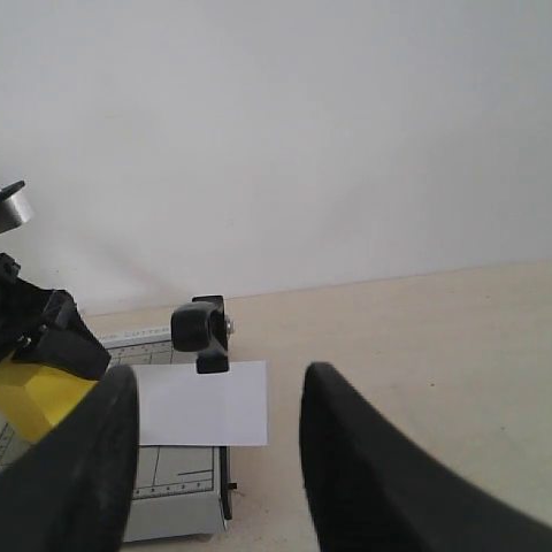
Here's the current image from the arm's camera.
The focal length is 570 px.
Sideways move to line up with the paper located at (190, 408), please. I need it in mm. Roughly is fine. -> My estimate is 22mm to the left.
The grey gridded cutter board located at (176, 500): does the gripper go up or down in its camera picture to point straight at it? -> Move down in the image.
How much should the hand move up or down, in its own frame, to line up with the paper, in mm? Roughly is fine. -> Approximately 206mm down.
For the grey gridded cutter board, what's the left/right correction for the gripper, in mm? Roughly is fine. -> 27mm to the left, more or less.
